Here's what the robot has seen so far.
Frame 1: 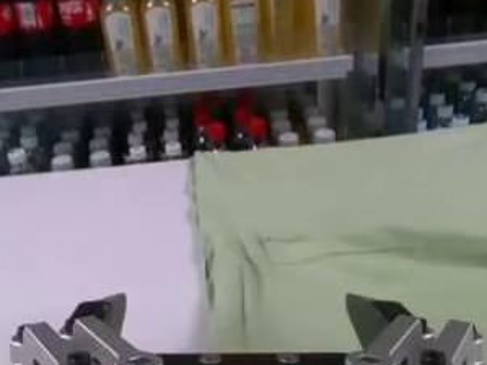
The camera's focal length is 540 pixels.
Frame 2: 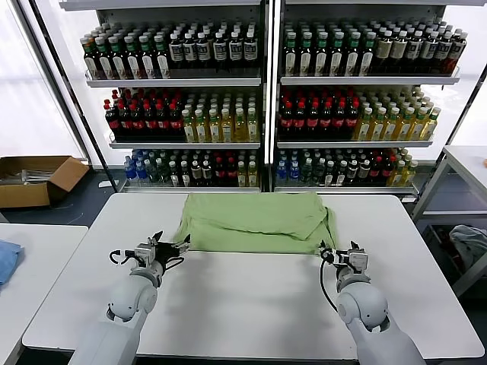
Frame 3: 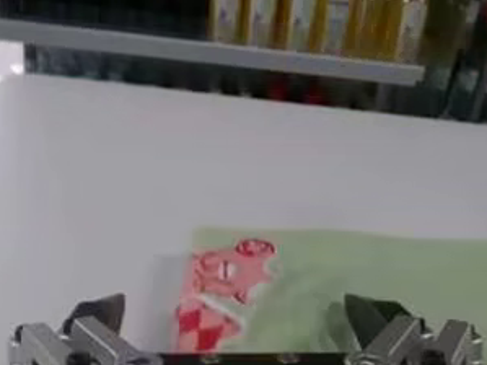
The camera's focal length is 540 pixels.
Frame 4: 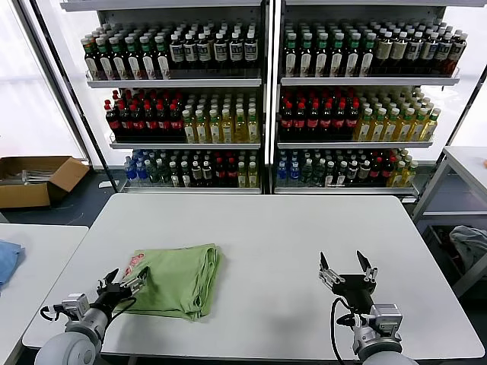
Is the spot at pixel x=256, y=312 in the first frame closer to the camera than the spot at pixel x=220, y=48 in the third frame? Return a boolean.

true

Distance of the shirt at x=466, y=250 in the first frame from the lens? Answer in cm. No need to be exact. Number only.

33

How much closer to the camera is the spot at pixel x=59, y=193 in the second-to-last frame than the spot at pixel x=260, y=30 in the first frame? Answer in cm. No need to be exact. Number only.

61

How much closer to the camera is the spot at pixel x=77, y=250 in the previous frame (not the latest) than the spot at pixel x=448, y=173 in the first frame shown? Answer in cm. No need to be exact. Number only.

11

